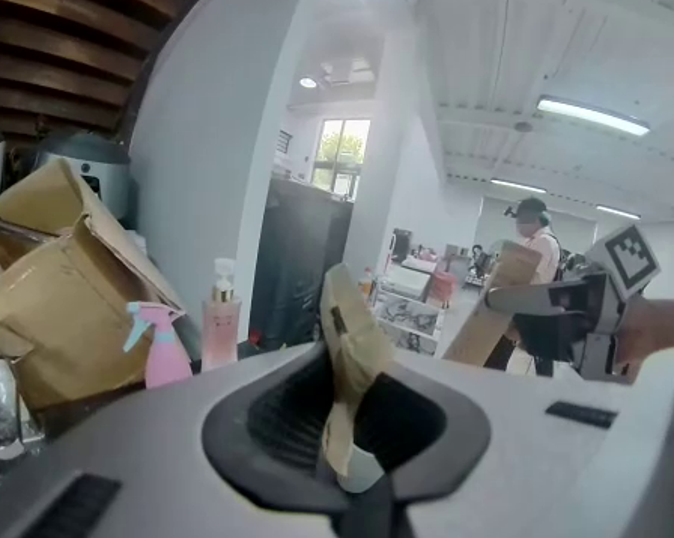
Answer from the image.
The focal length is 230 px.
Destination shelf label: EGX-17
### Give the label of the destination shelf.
EGX-17

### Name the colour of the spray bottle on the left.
The spray bottle is pink with a light blue trigger.

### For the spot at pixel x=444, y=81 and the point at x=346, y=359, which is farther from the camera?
It's the spot at pixel x=444, y=81.

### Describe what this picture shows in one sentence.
A gripper holds a torn piece of brown, cardboard-like material in a white-walled room, with bottles and a cardboard box to the left and a person in a cap in the background.

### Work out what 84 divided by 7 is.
84 divided by 7 is 12.

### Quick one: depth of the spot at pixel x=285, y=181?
Close to 94 cm.

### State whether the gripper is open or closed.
Closed on a brown object

